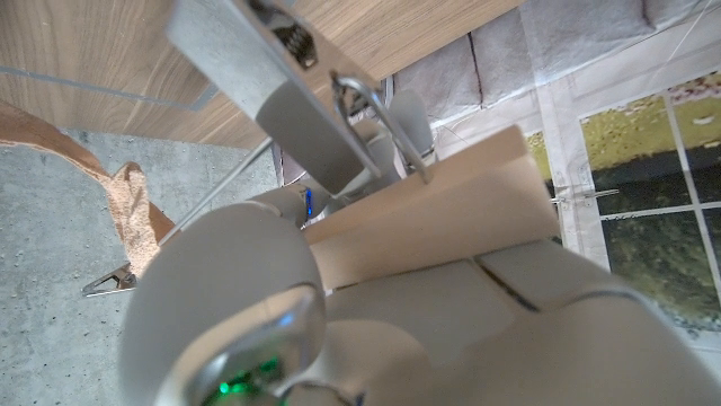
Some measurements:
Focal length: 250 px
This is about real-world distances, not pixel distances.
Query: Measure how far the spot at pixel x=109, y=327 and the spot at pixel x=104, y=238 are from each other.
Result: 18.6 centimetres
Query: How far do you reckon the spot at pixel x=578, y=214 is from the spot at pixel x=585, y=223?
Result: 1.3 centimetres
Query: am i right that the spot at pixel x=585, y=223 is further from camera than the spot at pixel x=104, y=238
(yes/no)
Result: no
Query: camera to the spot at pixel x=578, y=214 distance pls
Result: 33.6 centimetres
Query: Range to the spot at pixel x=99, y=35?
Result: 32.7 centimetres
